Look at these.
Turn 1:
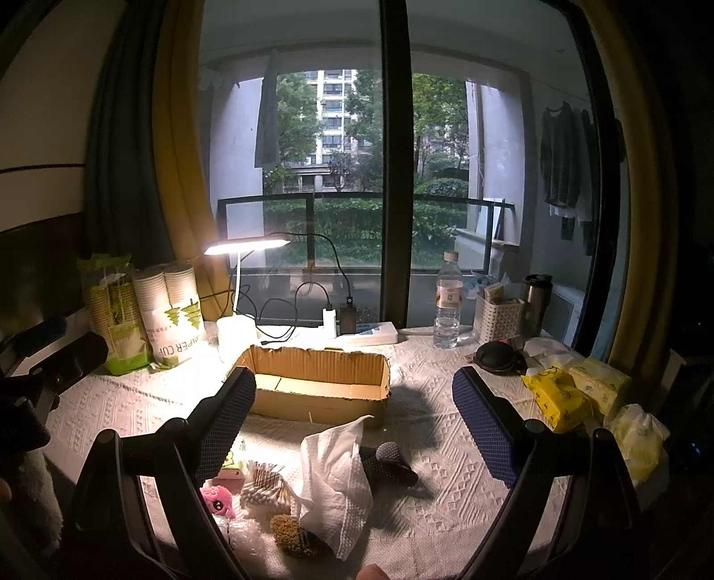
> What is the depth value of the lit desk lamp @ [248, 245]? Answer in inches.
17.3
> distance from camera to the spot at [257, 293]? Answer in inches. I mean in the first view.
29.6
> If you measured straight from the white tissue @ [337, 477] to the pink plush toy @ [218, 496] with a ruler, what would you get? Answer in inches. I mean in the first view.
5.7
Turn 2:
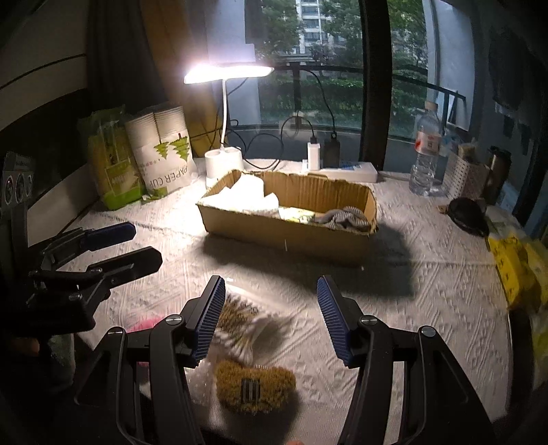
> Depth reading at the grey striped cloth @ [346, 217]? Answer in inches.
11.4
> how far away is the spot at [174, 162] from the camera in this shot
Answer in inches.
17.5
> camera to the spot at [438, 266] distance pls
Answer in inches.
9.8
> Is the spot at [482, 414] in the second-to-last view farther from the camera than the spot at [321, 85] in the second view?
No.
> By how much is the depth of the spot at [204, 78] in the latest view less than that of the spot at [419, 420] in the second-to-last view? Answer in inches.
4.7
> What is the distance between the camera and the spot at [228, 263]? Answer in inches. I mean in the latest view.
11.8
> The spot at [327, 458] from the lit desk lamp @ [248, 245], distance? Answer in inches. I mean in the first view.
13.8
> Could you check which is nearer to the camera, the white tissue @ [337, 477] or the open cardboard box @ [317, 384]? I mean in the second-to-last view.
white tissue
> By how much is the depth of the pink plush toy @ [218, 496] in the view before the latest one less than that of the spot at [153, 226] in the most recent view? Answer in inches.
6.1
